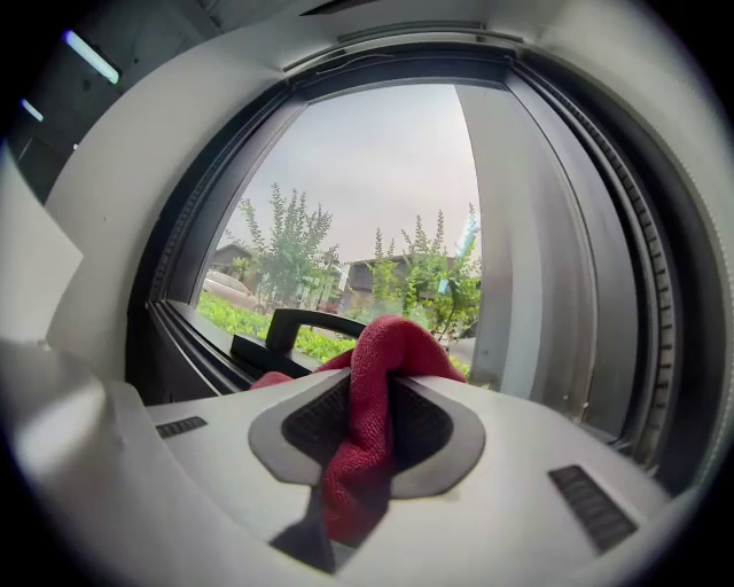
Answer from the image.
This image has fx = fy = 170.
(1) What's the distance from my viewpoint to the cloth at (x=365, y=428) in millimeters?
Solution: 78 millimetres
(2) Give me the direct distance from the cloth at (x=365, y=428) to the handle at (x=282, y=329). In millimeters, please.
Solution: 107 millimetres
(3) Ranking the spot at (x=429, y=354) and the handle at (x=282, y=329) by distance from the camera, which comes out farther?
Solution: the handle at (x=282, y=329)
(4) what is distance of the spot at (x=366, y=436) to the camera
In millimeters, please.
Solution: 76 millimetres
